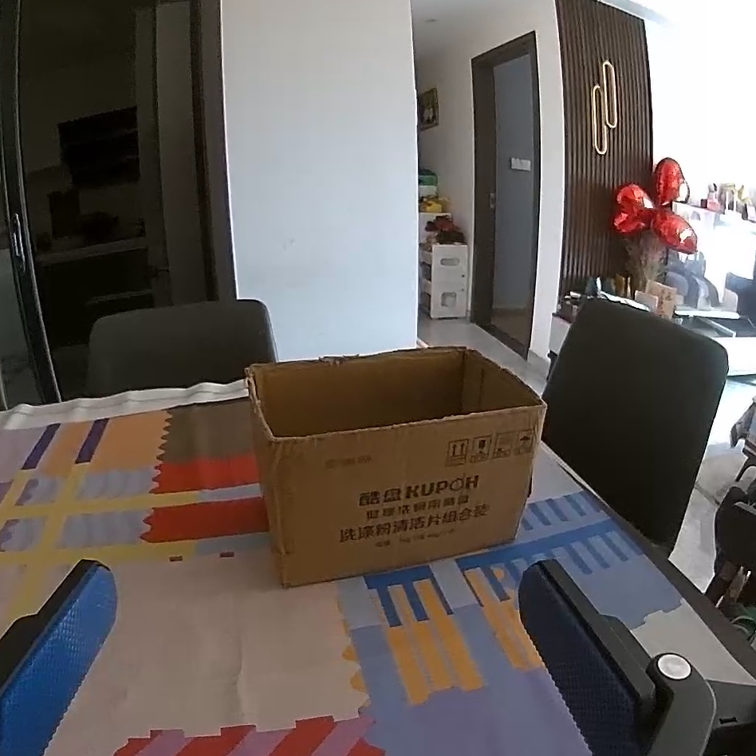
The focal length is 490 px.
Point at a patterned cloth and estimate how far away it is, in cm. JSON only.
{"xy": [373, 744], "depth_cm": 27.5}
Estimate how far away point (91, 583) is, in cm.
9.8
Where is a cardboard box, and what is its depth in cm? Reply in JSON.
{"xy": [387, 459], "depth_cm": 36.2}
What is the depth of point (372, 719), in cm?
29.2
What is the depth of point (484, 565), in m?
0.421
